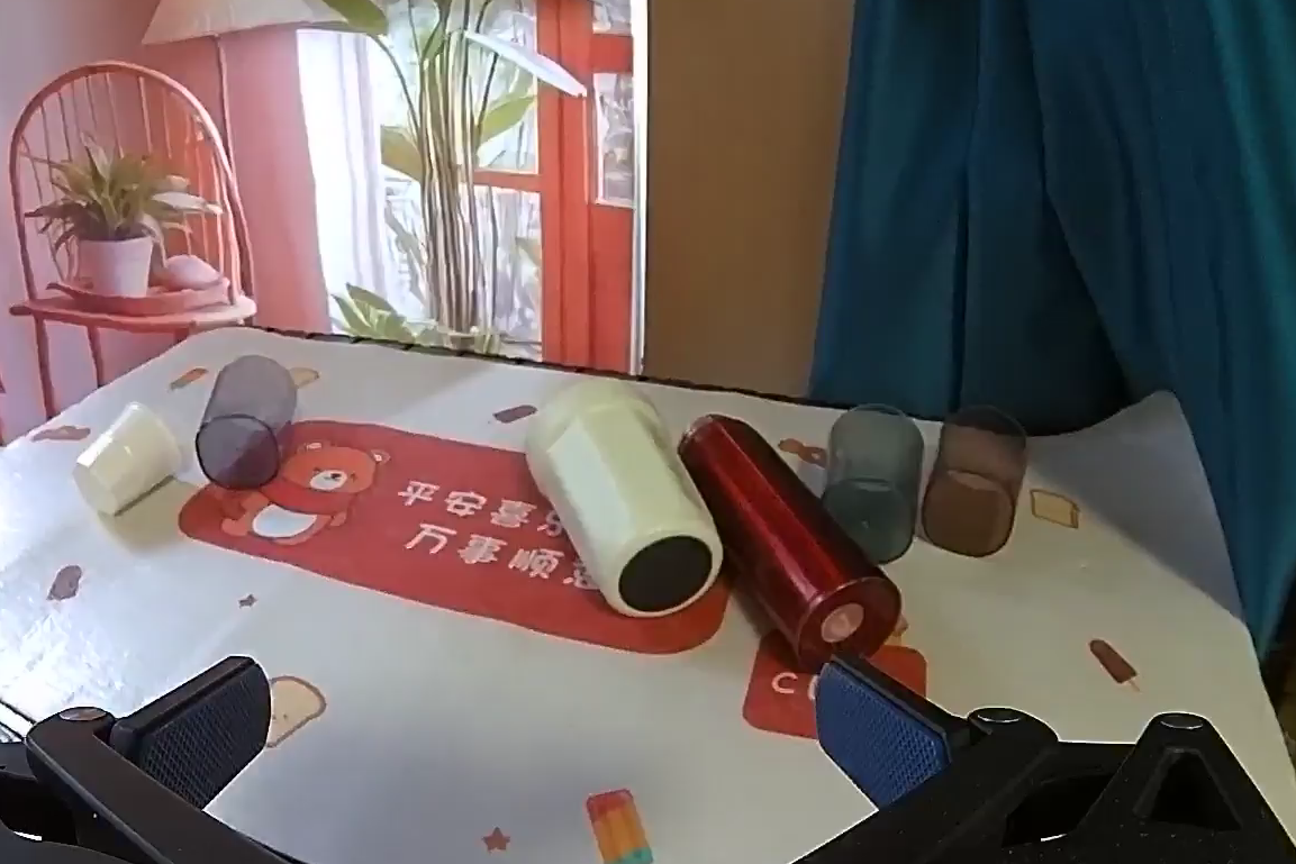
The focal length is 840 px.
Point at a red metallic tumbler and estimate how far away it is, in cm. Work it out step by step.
Location: (791, 536)
Edges: (735, 578), (822, 506)
Size in the image = sqrt((822 - 735)^2 + (578 - 506)^2) = 113 px
Physical size ≈ 6.3 cm
Distance = focal length * physical size / size in the image = 840 * 6.3 / 113 = 46.8 cm
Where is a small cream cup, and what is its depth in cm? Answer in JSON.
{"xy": [125, 457], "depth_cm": 55.1}
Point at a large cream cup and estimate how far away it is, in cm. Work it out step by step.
Location: (623, 497)
Edges: (565, 531), (681, 465)
Size in the image = sqrt((681 - 565)^2 + (531 - 465)^2) = 133 px
Physical size ≈ 7.5 cm
Distance = focal length * physical size / size in the image = 840 * 7.5 / 133 = 47.4 cm
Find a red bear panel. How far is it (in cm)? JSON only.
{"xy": [404, 534], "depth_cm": 54.1}
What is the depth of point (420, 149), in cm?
89.9
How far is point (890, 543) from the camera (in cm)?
47.4
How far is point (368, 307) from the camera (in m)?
1.019
